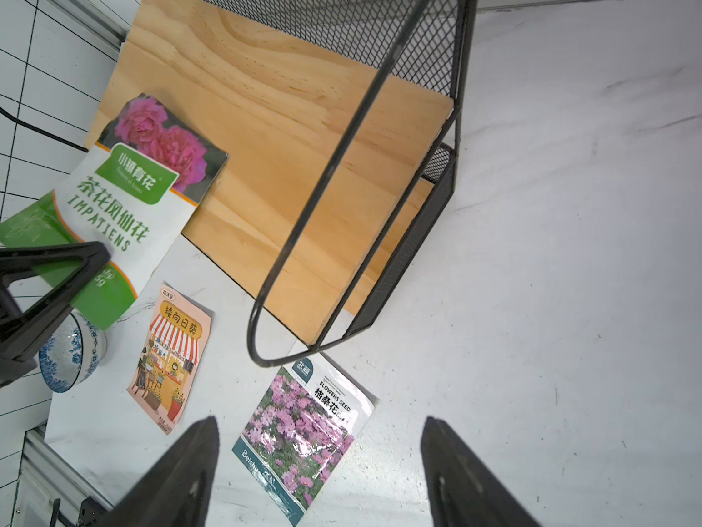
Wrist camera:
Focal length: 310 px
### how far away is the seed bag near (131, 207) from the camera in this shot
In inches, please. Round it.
Around 8in.

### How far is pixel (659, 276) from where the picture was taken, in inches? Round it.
Around 11in.

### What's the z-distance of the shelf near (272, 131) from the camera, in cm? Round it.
Around 20cm.

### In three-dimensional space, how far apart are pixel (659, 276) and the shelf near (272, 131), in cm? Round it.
Around 32cm.

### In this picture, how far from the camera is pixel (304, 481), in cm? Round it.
Around 35cm.

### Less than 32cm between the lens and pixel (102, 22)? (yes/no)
No.

